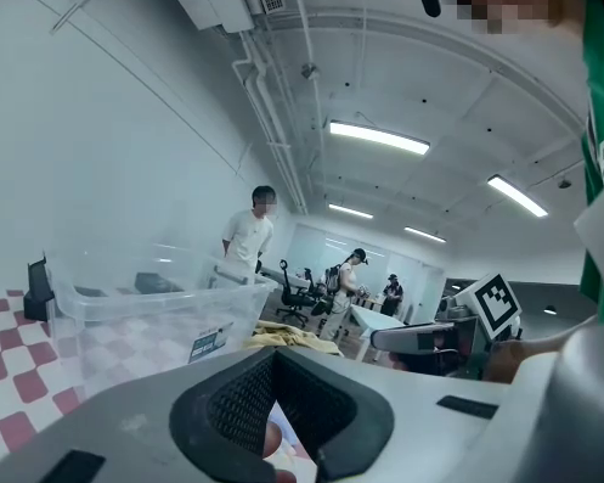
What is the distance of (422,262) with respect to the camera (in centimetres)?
520.9

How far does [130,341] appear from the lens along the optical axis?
149 millimetres

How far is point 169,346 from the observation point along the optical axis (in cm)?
22.5

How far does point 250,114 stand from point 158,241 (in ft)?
7.45

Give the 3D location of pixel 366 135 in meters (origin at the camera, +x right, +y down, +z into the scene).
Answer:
(0.767, -1.217, 1.990)

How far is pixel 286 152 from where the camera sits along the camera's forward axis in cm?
273.5

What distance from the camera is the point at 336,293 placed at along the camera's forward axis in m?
2.47

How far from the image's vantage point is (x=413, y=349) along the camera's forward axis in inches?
6.97

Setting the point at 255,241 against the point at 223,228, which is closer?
the point at 255,241

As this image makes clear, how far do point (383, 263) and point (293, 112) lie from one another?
179.51 inches

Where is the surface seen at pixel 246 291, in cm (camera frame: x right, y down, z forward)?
(-12.8, 11.6, 40.1)

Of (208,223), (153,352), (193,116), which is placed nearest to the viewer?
(153,352)

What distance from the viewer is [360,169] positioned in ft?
13.74

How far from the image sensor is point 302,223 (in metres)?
5.63

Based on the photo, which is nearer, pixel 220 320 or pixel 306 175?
pixel 220 320

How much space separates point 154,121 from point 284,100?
169.0 cm

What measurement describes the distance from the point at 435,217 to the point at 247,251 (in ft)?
17.26

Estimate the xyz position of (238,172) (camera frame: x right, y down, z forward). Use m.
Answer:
(-0.922, -1.063, 2.587)

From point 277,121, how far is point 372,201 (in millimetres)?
3924

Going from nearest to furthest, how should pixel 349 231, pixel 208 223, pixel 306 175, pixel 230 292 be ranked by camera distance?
pixel 230 292 → pixel 208 223 → pixel 306 175 → pixel 349 231

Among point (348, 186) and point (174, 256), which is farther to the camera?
point (348, 186)

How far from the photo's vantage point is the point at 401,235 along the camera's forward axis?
5360 millimetres

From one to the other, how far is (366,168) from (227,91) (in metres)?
3.22
